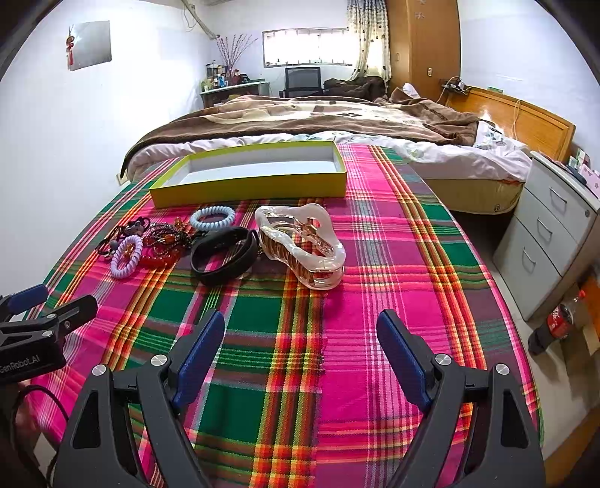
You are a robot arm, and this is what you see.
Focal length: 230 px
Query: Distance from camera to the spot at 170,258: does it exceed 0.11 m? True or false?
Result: True.
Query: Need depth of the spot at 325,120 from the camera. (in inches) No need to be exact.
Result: Roughly 35 in.
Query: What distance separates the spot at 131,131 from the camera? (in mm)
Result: Around 1231 mm.
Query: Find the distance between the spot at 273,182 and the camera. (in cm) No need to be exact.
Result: It's about 27 cm away.
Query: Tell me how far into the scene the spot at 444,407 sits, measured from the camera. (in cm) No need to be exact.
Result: Close to 5 cm.
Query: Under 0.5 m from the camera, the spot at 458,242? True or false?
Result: True.
